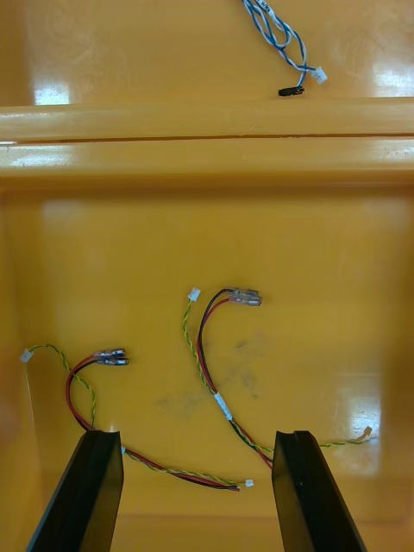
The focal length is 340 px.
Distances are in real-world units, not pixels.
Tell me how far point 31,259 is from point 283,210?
17.5cm

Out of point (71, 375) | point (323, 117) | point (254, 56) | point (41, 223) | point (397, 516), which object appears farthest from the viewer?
point (397, 516)

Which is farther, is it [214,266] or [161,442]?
[161,442]

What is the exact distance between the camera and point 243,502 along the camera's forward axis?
275 millimetres

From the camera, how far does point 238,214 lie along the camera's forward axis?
22.5 centimetres

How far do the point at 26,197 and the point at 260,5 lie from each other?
18.6 cm

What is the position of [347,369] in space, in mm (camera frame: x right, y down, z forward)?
(108, 68, 247)

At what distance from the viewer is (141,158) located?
0.16 metres

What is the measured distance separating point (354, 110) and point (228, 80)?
3.48 inches

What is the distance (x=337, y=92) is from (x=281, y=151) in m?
0.09

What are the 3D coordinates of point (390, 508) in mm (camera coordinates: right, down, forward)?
(155, 189, 273)

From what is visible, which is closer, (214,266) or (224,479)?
(214,266)

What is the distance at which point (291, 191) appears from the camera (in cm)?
22.0

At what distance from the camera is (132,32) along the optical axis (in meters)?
0.20

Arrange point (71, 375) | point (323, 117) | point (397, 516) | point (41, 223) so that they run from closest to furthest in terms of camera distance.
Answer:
point (323, 117)
point (41, 223)
point (71, 375)
point (397, 516)

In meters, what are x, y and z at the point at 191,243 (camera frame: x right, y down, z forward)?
(-0.006, -0.022, 0.230)

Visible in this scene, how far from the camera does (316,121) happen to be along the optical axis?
0.15 m

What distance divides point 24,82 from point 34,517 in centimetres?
32.2

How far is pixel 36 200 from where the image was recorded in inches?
8.92

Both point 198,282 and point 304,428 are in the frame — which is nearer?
point 198,282

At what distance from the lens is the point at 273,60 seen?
0.665ft

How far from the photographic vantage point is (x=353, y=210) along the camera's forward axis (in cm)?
22.2

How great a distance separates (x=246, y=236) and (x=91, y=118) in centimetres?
11.8
